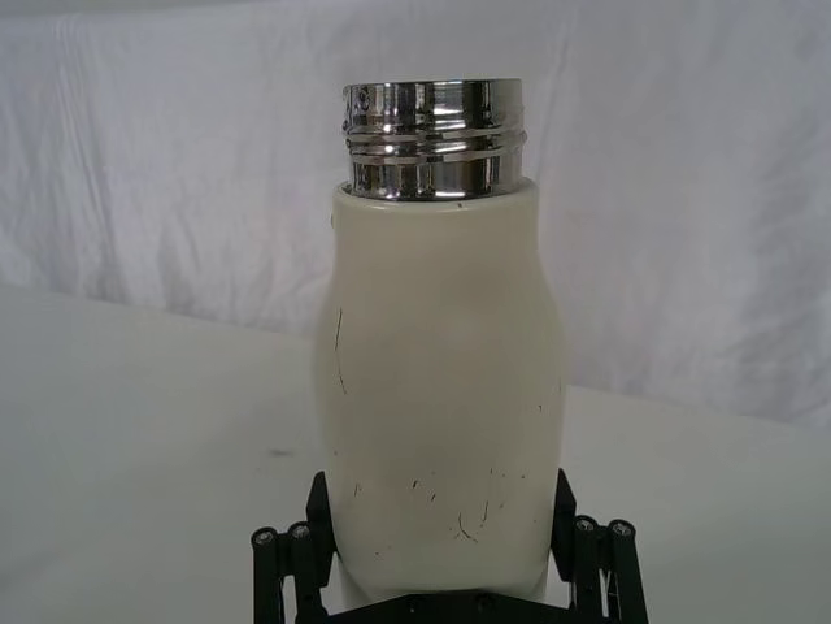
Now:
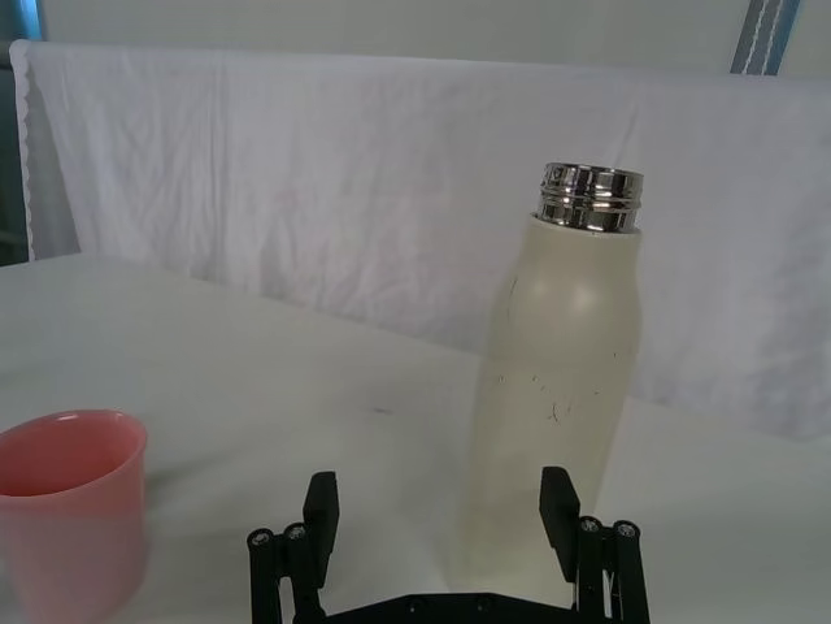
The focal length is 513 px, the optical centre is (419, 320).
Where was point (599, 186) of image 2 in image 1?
[440, 110]
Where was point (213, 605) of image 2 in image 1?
out of view
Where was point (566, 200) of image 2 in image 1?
[388, 150]
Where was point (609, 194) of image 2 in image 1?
[462, 124]
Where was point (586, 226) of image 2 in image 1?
[433, 194]
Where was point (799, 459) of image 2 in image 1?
[801, 449]
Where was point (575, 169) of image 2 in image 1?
[391, 85]
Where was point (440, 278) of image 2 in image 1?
hidden
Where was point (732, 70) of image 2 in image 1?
out of view
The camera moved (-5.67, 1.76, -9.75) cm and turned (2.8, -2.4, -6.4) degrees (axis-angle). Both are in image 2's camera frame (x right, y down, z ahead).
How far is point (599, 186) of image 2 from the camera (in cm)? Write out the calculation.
Same point in image 1: (440, 110)
Lens distortion: small
Without the rotation = (440, 110) rotated by (-2.8, 2.4, 6.4) degrees = (483, 143)
Disparity in x = 483 - 599 = -116 px
Pixels from centre = 483 - 419 = 64 px
Depth = (focal length · move right - pixels from centre · move ahead) / disparity = (513 · (-5.67) - 64 · (-9.75)) / (-116) = (-2908.71 - (-624)) / (-116) = -2284.71 / (-116) = 19.7 cm
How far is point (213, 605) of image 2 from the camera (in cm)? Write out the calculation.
Same point in image 1: out of view, so can't triangulate
Estimated depth ≈ 26.0 cm
